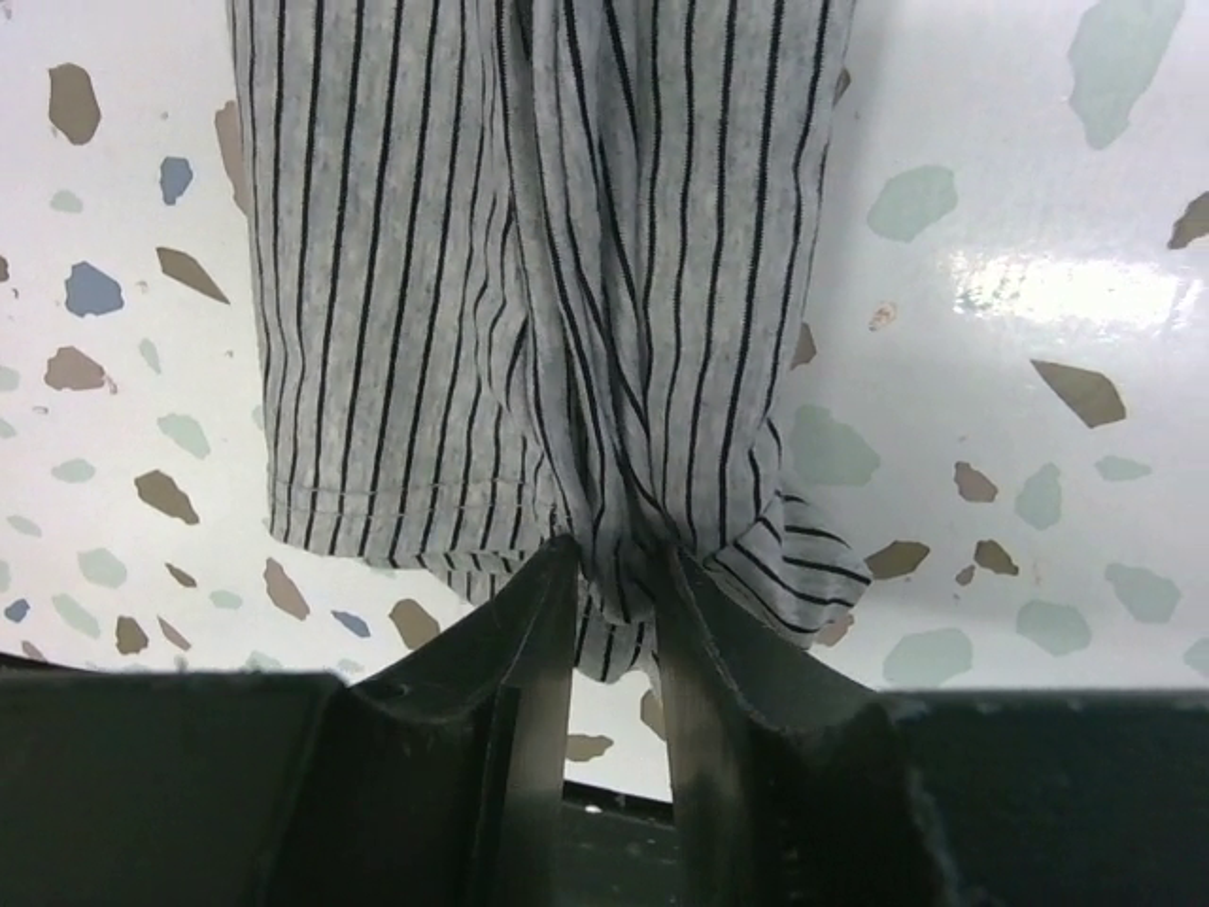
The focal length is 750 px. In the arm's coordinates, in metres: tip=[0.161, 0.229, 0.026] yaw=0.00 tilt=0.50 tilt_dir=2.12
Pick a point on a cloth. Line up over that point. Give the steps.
Cloth: pixel (535, 212)
Spot straight below the gripper: (613, 552)
Error right in the image ≈ -0.015 m
Error up in the image ≈ 0.064 m
Image right, in the arm's axes = (cos(yaw), sin(yaw)) = (cos(0.00), sin(0.00)) = (1.000, 0.000)
Image up, in the arm's axes = (-sin(yaw), cos(yaw)) = (0.000, 1.000)
Move = error right × image right + error up × image up = -0.015 × (1.000, 0.000) + 0.064 × (0.000, 1.000) = (-0.015, 0.064) m
New position = tip + move = (0.161, 0.229) + (-0.015, 0.064) = (0.146, 0.293) m
Length of the move = √((-0.015)² + 0.064²) = 0.066 m
Lined up to begin with (within 0.02 m)? 0.066 ≥ 0.02, so no
